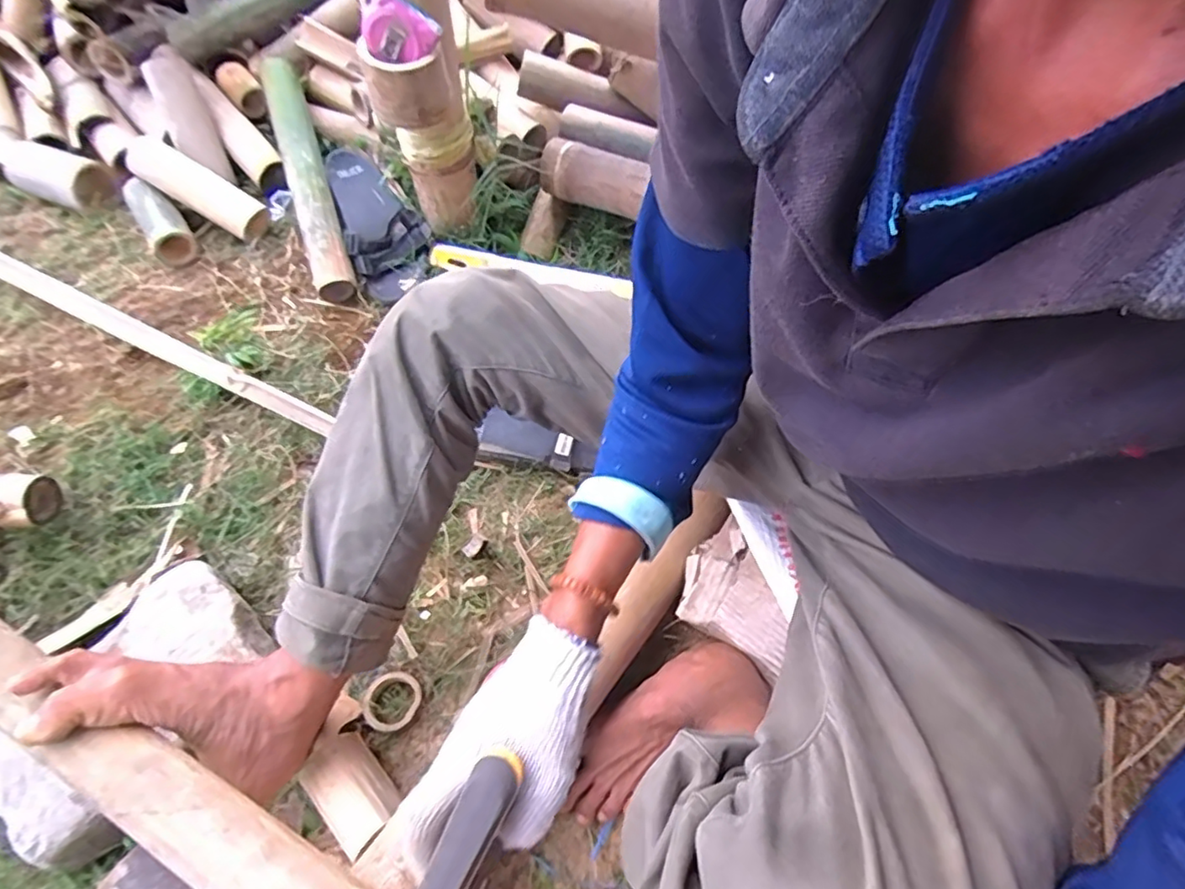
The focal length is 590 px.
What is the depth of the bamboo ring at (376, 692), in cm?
66.5
